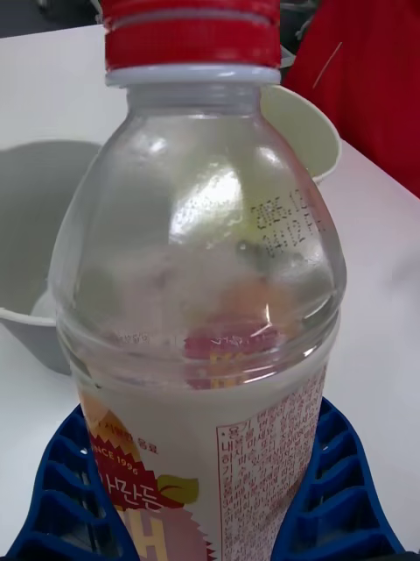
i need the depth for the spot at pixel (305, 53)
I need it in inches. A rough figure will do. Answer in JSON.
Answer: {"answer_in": 36}
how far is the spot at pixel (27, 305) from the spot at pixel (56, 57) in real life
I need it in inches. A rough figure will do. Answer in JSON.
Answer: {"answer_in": 25}
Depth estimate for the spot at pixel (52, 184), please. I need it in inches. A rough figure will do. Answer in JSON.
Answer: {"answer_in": 14}
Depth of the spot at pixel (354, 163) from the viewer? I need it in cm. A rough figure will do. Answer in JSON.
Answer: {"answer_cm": 83}
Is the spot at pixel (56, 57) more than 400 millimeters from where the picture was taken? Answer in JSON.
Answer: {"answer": true}
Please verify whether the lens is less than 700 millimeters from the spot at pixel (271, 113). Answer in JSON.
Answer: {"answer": true}
